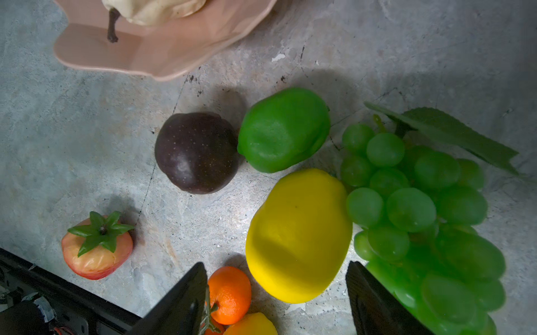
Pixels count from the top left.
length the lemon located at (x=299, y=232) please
79 mm
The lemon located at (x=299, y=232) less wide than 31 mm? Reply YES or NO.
NO
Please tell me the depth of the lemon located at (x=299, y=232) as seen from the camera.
103 mm
